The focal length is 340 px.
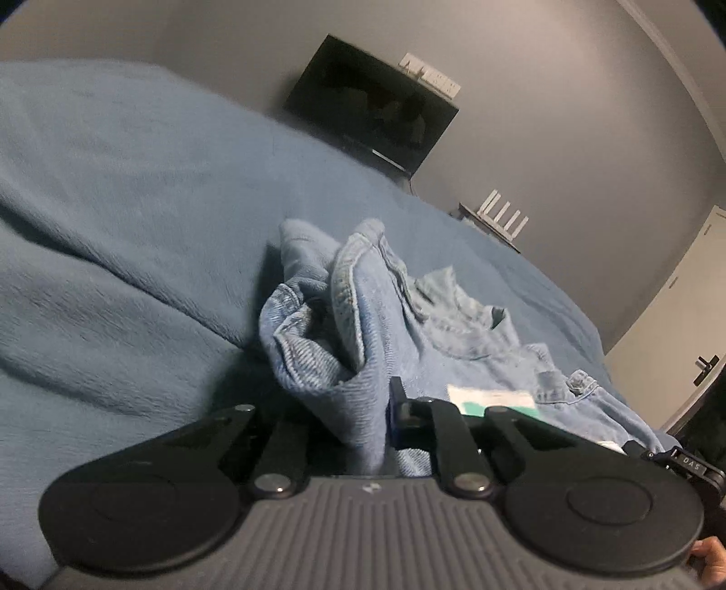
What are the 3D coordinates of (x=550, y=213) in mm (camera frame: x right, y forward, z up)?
(1115, 1776, 534)

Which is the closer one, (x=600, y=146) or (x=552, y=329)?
(x=552, y=329)

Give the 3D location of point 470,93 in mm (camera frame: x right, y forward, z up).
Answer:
(569, 1520, 1138)

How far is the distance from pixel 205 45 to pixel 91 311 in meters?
2.086

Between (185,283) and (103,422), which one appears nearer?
(103,422)

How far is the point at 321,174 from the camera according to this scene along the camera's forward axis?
0.584 metres

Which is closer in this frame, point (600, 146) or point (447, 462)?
point (447, 462)

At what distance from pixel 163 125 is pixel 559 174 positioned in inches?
79.29

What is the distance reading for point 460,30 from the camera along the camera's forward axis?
4.452ft

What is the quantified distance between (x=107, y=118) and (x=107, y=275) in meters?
0.330

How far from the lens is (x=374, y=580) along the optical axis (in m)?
0.039

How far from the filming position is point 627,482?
48 mm

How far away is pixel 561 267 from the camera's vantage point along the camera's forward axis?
1.917 metres

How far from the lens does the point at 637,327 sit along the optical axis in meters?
2.052

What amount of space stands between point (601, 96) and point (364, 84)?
1499mm

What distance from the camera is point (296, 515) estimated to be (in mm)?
53

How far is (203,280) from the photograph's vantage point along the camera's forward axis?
213 millimetres

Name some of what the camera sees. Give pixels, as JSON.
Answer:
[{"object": "fuzzy blue fleece blanket", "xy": [136, 218]}]
